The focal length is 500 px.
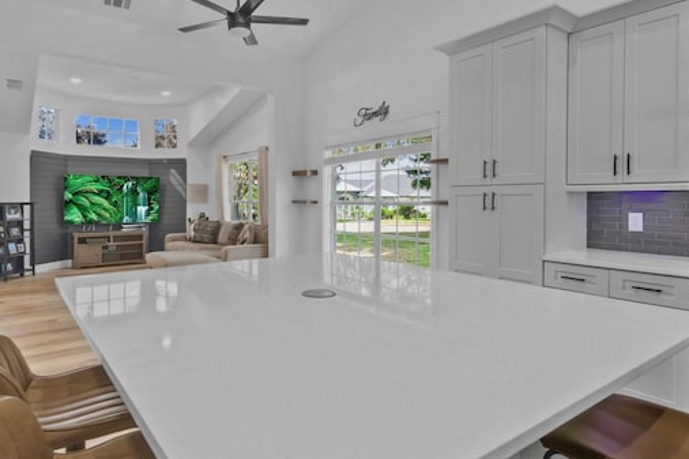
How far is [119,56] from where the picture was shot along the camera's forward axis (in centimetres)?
536

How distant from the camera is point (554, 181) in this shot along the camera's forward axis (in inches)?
134

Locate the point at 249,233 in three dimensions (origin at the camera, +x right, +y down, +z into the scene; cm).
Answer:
(-145, 7, 760)

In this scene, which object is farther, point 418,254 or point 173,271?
point 418,254

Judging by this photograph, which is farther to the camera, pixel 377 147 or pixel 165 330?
pixel 377 147

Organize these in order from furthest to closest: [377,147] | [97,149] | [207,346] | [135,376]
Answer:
1. [97,149]
2. [377,147]
3. [207,346]
4. [135,376]

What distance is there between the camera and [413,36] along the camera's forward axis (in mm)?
5163

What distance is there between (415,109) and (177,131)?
6662 millimetres

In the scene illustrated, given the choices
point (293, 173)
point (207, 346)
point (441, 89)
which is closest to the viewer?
point (207, 346)

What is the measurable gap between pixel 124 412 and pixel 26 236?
26.8ft

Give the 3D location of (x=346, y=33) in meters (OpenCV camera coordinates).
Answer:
(0.02, -2.34, 6.06)

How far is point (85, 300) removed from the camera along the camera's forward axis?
172 cm

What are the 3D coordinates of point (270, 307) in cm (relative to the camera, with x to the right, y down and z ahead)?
(-24, 25, 161)

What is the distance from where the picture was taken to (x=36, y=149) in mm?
8620

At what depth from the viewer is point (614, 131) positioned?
322 centimetres

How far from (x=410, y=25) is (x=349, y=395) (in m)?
4.98

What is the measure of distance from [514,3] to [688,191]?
2.08m

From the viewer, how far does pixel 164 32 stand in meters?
5.63

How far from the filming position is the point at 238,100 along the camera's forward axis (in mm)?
8053

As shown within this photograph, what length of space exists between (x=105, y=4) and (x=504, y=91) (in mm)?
4043

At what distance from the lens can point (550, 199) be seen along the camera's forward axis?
337 centimetres

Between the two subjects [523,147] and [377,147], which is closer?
[523,147]

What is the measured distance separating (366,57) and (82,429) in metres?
5.21
